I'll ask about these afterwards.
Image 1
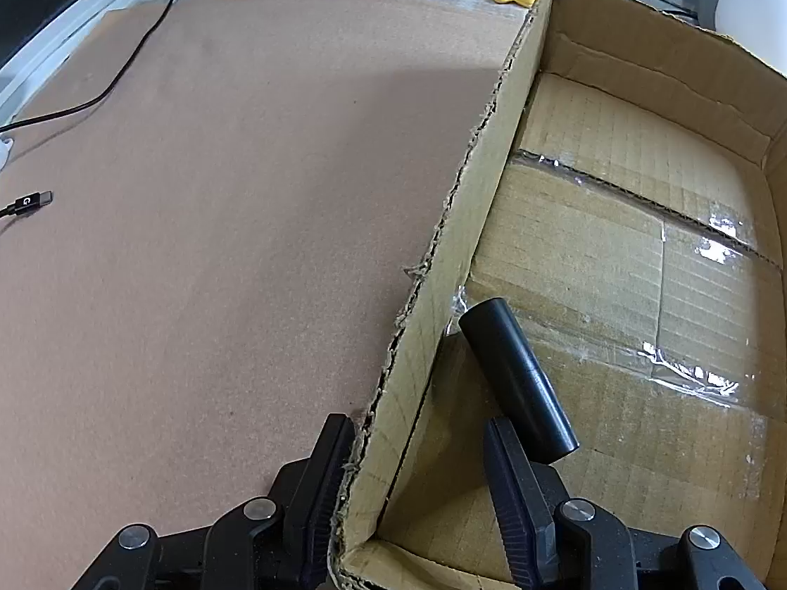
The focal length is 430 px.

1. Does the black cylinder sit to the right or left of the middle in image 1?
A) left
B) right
B) right
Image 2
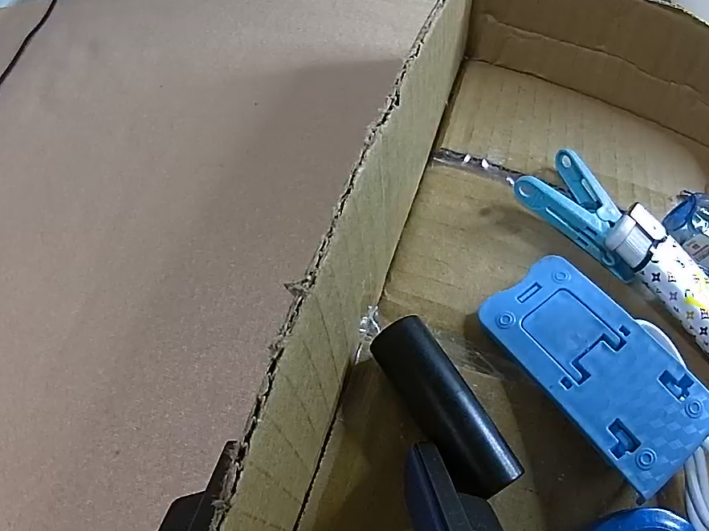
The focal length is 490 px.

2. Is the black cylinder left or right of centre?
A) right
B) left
A) right
